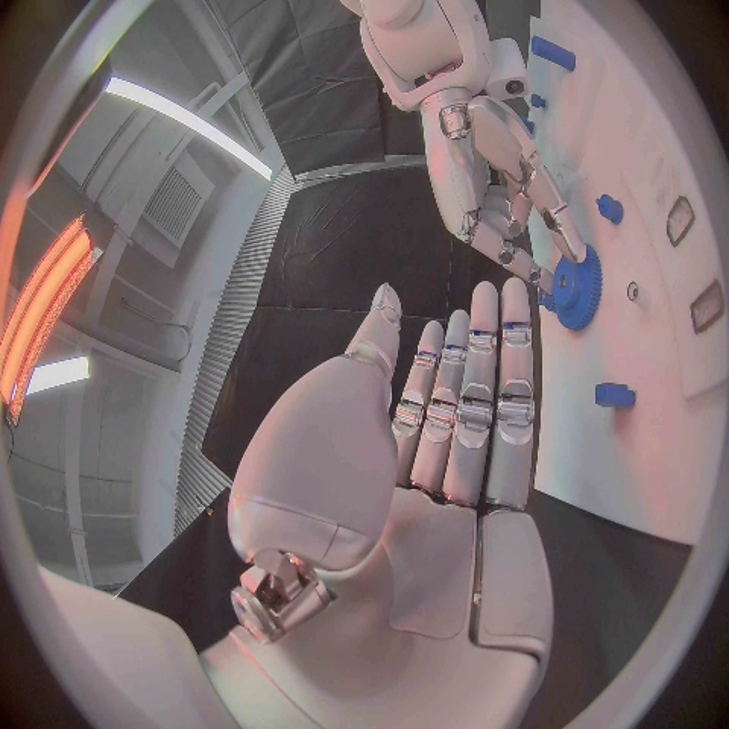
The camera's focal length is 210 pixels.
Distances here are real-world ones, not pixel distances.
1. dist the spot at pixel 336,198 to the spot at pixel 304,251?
324 mm
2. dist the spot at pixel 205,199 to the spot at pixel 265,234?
992 mm
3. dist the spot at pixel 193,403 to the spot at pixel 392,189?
1660 mm
